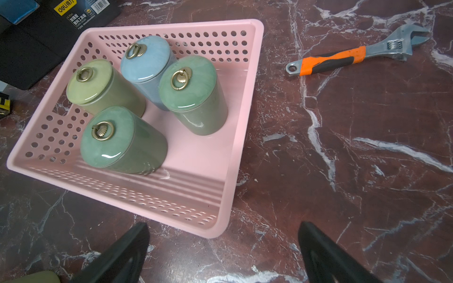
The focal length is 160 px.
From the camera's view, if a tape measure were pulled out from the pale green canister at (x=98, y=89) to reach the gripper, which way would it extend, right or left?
Right
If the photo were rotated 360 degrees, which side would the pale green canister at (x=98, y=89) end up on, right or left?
Left
